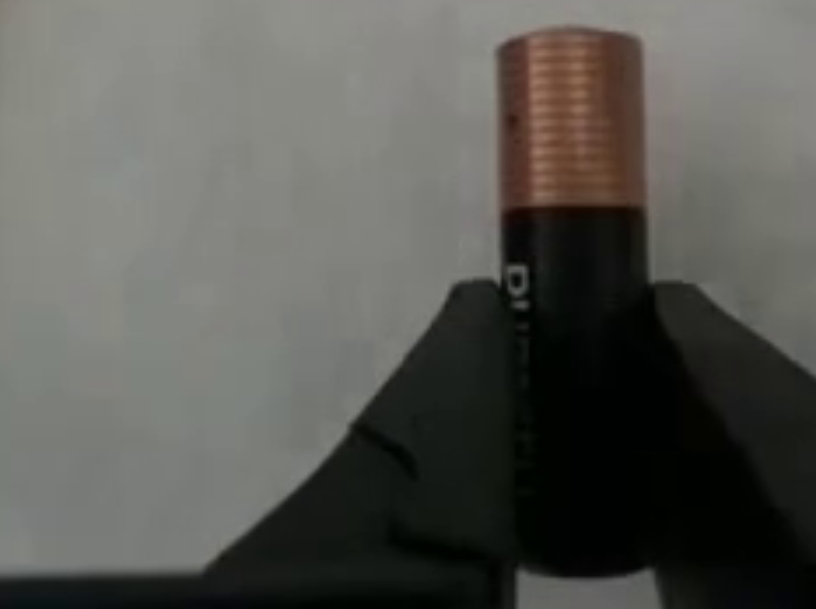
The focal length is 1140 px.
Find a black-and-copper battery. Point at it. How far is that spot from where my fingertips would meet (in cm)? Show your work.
Where the fingertips would meet: pixel (571, 338), depth ≈ 11.0 cm
Black-and-copper battery: pixel (572, 71), depth ≈ 9.5 cm
Forward = object depth - fingertip depth = 9.5 - 11.0 = -1.5 cm
Right of the fingertips ≈ -0.1 cm
Down from the fingertips ≈ -2.5 cm
Distance = √(forward² + right² + down²) = √((-1.5)² + (-0.1)² + (-2.5)²) = 2.9 cm
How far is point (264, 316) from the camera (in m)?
0.124
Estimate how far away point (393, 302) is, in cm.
12.1
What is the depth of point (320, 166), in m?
0.124
